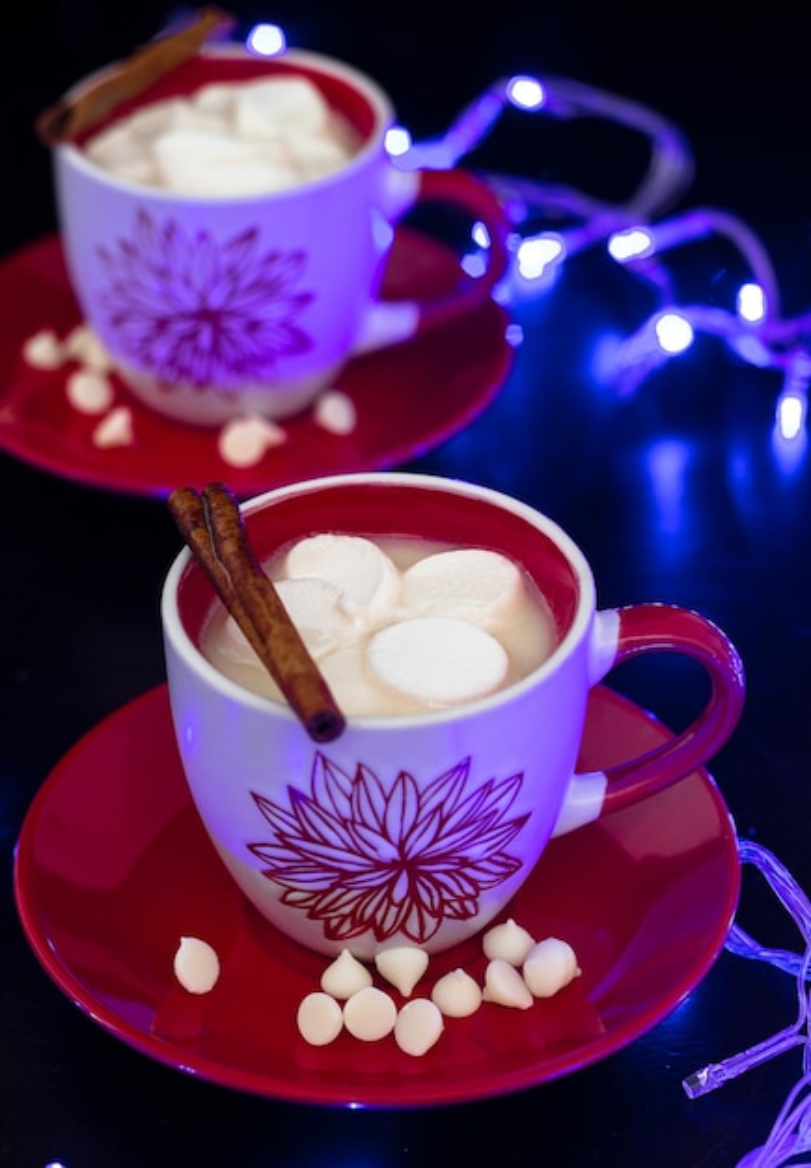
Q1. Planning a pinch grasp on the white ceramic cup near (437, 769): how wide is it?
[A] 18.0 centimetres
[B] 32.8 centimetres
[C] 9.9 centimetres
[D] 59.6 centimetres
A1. C

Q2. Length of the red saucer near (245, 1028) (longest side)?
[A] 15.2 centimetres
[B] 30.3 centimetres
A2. A

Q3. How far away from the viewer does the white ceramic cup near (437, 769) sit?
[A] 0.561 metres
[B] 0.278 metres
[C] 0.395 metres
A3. A

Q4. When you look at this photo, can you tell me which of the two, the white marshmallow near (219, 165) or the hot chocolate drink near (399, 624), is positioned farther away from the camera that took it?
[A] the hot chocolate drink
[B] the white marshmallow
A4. B

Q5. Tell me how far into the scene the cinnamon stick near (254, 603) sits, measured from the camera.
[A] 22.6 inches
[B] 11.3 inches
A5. A

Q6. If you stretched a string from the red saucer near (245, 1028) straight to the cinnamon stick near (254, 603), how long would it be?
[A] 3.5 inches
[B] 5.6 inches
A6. A

